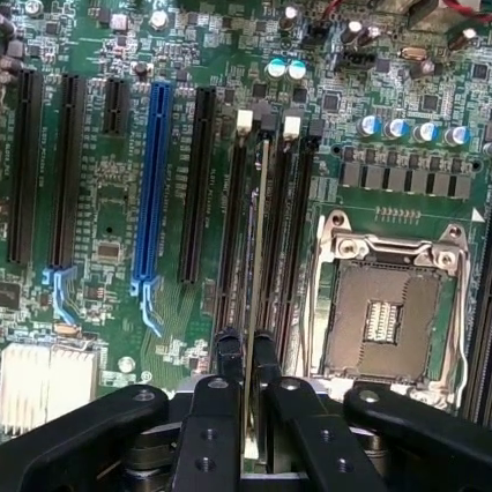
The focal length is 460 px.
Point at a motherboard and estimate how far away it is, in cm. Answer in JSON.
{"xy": [104, 228], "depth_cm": 21.8}
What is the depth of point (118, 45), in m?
0.21
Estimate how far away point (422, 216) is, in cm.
21.4
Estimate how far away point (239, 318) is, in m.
0.22
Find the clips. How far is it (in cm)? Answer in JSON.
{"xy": [291, 121], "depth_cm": 19.3}
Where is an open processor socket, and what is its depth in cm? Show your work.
Location: (393, 312)
Endpoints: (309, 301), (463, 316)
Size in pixels = √((463 - 309)² + (316 - 301)²) = 155 px
Physical size ≈ 7.4 cm
Distance from the camera = focal length × physical size / size in pixels = 460 × 7.4 / 155 = 22.0 cm
